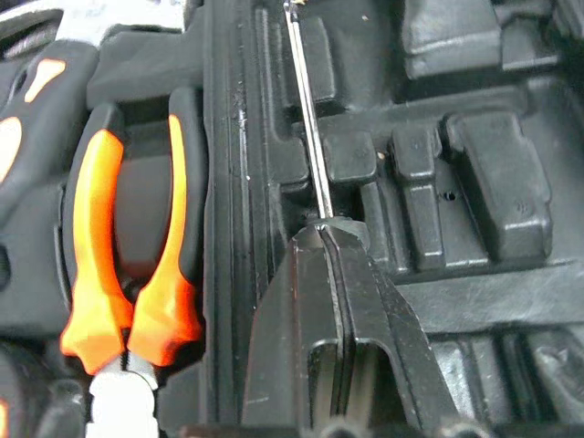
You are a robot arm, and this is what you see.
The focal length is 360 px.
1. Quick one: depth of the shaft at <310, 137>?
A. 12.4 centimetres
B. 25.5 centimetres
A. 12.4 centimetres
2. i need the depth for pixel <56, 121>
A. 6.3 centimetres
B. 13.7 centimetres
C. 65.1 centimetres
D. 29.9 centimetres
B. 13.7 centimetres
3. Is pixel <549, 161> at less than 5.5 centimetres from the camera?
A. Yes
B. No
B. No
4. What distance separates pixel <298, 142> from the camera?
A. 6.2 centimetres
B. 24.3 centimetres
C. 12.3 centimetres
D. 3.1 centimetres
C. 12.3 centimetres
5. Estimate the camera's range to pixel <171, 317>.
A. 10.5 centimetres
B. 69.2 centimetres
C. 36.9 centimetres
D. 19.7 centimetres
A. 10.5 centimetres
